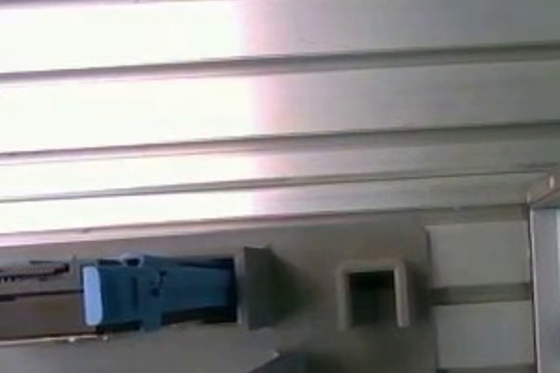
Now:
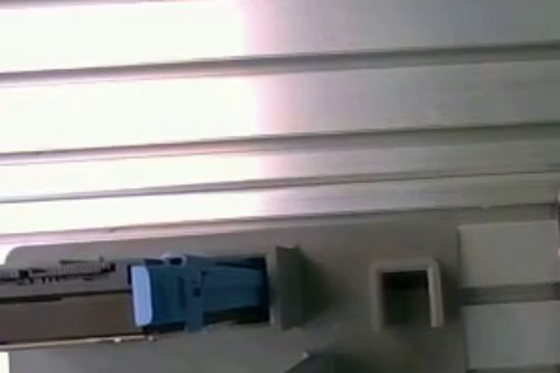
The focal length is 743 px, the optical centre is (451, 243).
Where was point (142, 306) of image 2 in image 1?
[93, 306]
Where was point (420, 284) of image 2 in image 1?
[388, 284]
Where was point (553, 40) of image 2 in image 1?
[523, 42]
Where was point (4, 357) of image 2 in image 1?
out of view
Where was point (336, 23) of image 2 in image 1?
[308, 25]
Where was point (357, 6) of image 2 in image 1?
[328, 8]
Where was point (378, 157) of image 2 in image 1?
[348, 158]
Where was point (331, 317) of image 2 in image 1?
[301, 317]
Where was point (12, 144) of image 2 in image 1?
out of view
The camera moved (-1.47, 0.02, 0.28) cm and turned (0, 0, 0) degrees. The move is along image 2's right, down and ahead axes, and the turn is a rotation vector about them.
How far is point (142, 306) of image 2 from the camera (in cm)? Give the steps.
In image 1: (93, 306)
Lens distortion: small
With the camera's turn undone = (93, 306) rotated by (0, 0, 0) degrees = (93, 306)
Parallax in x = 93 - 142 = -49 px
Pixels from centre = 93 - 451 = -358 px
Depth = (focal length * move right - pixels from centre * move ahead) / parallax = (743 * (-1.47) - (-358) * 0.28) / (-49) = (-1092.21 - (-100.24)) / (-49) = -991.97 / (-49) = 20.2 cm
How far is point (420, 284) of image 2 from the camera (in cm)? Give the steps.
In image 1: (388, 284)
Lens distortion: small
With the camera's turn undone = (388, 284) rotated by (0, 0, 0) degrees = (388, 284)
Parallax in x = 388 - 420 = -32 px
Pixels from centre = 388 - 451 = -63 px
Depth = (focal length * move right - pixels from centre * move ahead) / parallax = (743 * (-1.47) - (-63) * 0.28) / (-32) = (-1092.21 - (-17.64)) / (-32) = -1074.57 / (-32) = 33.6 cm
